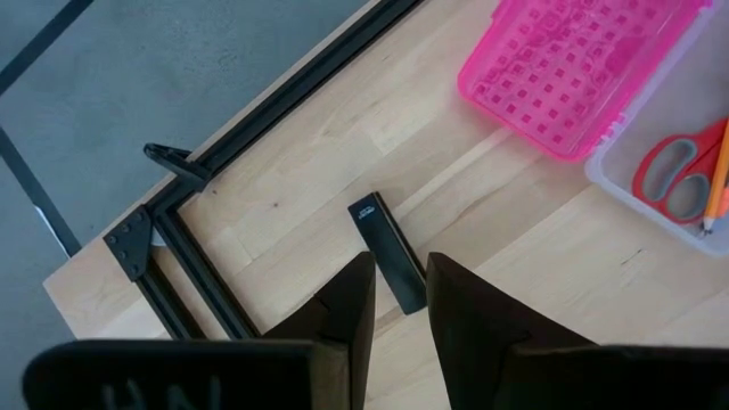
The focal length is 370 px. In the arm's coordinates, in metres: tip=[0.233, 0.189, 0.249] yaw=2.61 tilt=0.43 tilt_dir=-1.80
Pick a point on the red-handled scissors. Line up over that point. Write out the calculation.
Red-handled scissors: at (679, 163)
Spot straight below the gripper: (416, 243)
Error right in the image ≈ 0.239 m
Error up in the image ≈ 0.072 m
Image right, in the arm's axes = (cos(yaw), sin(yaw)) = (cos(2.61), sin(2.61)) = (-0.862, 0.507)
Image up, in the arm's axes = (-sin(yaw), cos(yaw)) = (-0.507, -0.862)
Move = error right * image right + error up * image up = 0.239 * (-0.862, 0.507) + 0.072 * (-0.507, -0.862) = (-0.243, 0.059) m
Target = tip + move = (0.233, 0.189) + (-0.243, 0.059) = (-0.010, 0.248) m
Length of the move = sqrt((-0.243)^2 + 0.059^2) = 0.250 m
Lined up already (within 0.02 m)? 0.250 >= 0.02, so no
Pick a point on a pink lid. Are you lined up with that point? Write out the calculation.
Pink lid: at (565, 58)
Spot straight below the gripper: (416, 243)
Error right in the image ≈ 0.143 m
Error up in the image ≈ 0.175 m
Image right, in the arm's axes = (cos(yaw), sin(yaw)) = (cos(2.61), sin(2.61)) = (-0.862, 0.507)
Image up, in the arm's axes = (-sin(yaw), cos(yaw)) = (-0.507, -0.862)
Move = error right * image right + error up * image up = 0.143 * (-0.862, 0.507) + 0.175 * (-0.507, -0.862) = (-0.212, -0.078) m
Target = tip + move = (0.233, 0.189) + (-0.212, -0.078) = (0.021, 0.111) m
Length of the move = sqrt((-0.212)^2 + (-0.078)^2) = 0.226 m
Lined up (within 0.02 m)? 0.226 >= 0.02, so no
